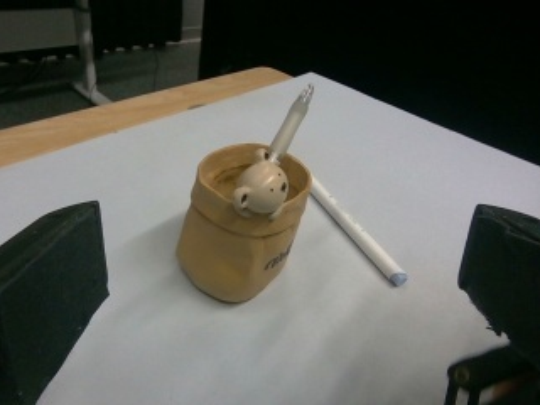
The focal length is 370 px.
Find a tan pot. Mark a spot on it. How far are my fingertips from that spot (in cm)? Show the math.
Where the fingertips would meet: pixel (279, 227), depth ≈ 11.4 cm
Tan pot: pixel (233, 247), depth ≈ 21.4 cm
Ahead = object depth − fingertip depth = 21.4 − 11.4 = 10.0 cm
Right of the fingertips ≈ -1.8 cm
Down from the fingertips ≈ 1.8 cm
Total distance = √(ahead² + right² + down²) = √(10.0² + (-1.8)² + 1.8²) = 10.3 cm
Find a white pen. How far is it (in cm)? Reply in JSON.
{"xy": [368, 245], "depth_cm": 29.6}
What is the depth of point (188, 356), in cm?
20.9
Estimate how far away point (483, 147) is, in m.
0.51
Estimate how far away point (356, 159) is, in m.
0.43
